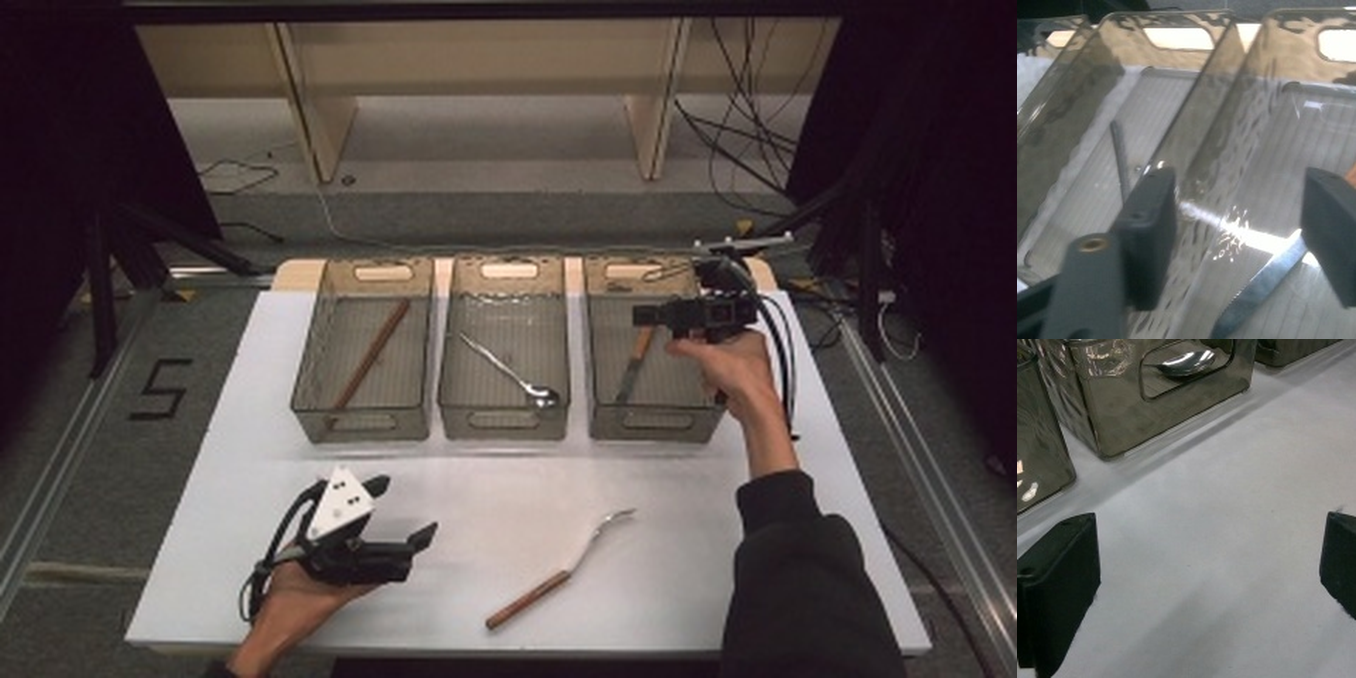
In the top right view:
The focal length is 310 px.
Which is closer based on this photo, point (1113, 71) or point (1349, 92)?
point (1349, 92)

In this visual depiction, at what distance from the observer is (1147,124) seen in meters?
0.33

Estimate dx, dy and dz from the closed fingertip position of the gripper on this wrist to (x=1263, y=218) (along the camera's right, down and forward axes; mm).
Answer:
(41, 31, 120)

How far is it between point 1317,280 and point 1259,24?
0.20m

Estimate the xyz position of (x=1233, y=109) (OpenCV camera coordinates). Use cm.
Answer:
(3.4, -4.3, 21.6)

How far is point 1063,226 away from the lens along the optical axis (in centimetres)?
31.4

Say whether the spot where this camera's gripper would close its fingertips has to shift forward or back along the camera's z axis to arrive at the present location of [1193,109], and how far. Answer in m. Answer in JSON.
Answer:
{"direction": "forward", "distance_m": 0.116}

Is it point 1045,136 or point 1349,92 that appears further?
point 1045,136

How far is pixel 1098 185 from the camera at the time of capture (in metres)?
0.32

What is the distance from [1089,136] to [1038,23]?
0.17 meters

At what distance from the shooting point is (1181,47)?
31.8 centimetres

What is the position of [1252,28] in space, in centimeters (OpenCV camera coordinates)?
(5.4, -11.5, 24.7)

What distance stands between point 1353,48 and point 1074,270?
0.24 m

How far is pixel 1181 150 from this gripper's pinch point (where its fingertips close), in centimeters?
12.1

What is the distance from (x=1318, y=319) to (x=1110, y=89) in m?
0.32

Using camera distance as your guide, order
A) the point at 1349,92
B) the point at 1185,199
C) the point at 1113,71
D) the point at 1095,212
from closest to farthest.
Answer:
the point at 1185,199
the point at 1349,92
the point at 1095,212
the point at 1113,71

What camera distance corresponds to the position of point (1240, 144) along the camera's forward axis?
238 mm

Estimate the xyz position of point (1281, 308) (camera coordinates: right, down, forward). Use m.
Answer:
(0.063, 0.092, 0.197)

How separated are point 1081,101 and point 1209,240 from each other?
21.0 centimetres

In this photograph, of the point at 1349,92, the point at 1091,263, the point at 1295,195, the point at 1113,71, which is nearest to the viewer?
the point at 1091,263

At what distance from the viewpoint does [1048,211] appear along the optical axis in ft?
1.07

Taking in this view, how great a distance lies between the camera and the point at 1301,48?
0.24 metres

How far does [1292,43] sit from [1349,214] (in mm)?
210

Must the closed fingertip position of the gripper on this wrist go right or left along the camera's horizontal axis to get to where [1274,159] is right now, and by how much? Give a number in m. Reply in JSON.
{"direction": "right", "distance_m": 0.056}

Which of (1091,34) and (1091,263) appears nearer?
(1091,263)

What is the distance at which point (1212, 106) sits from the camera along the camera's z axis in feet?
0.81

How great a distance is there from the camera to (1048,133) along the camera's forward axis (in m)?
0.32
